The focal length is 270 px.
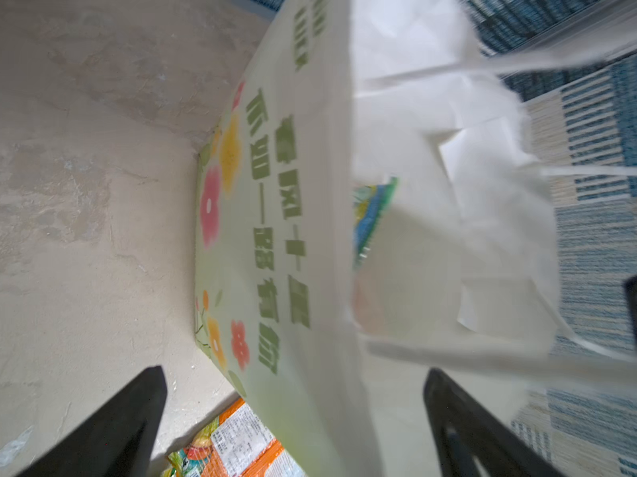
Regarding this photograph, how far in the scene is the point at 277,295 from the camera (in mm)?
128

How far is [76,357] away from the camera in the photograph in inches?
8.88

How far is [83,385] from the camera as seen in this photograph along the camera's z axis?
22.7 cm

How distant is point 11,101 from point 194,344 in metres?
0.273

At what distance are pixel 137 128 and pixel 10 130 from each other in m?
0.100

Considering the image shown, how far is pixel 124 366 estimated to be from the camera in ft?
0.809

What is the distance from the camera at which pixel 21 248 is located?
20.8 cm

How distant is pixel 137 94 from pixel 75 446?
1.050 feet

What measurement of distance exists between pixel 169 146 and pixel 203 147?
1.45 inches

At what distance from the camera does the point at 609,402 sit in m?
0.524

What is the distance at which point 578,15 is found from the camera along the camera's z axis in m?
0.512

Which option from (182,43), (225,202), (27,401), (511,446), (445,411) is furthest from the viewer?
(182,43)

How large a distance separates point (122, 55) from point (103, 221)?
17.1cm

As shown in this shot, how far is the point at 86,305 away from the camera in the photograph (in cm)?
23.2

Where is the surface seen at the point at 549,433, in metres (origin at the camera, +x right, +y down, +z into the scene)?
(0.453, 0.361, 0.590)

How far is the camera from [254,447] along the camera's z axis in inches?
11.46

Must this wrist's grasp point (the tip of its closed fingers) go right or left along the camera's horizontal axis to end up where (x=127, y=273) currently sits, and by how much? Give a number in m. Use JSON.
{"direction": "left", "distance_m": 0.183}

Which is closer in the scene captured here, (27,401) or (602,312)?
(27,401)

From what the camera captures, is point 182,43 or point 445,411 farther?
point 182,43

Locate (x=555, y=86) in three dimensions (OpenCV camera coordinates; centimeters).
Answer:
(45.7, -27.7, 55.9)

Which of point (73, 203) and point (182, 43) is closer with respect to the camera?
point (73, 203)

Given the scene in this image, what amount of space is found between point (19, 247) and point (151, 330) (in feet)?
0.429

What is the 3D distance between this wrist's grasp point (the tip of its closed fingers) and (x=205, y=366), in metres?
0.243

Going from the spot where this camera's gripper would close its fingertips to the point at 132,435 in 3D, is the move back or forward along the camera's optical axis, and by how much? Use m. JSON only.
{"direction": "back", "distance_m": 0.025}

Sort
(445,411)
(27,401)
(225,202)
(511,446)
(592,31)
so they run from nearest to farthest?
(511,446) < (445,411) < (225,202) < (27,401) < (592,31)

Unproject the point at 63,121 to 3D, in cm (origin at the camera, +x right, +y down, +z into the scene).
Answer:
(-24.5, -10.6, 23.0)

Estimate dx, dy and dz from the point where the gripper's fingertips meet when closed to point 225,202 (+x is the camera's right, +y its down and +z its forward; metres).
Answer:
(-0.055, -0.072, 0.086)
